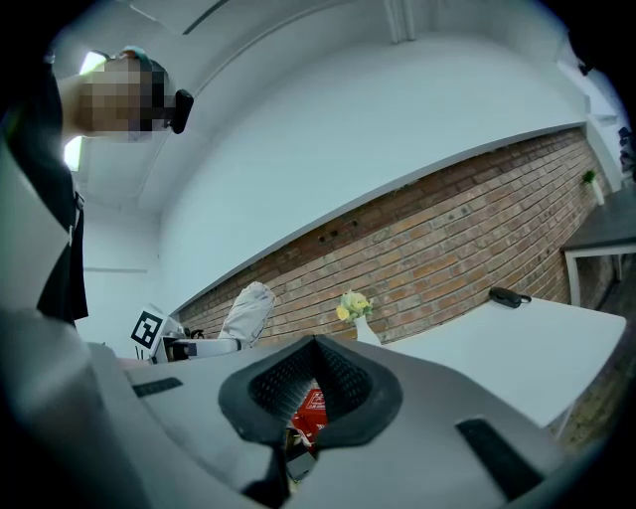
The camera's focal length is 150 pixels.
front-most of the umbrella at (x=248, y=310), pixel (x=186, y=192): umbrella at (x=248, y=310)
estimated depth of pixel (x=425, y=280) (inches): 23.3
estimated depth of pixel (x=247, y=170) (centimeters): 88.4
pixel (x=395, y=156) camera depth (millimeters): 544
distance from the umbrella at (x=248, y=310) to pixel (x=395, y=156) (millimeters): 762
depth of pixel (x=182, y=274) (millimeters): 1195
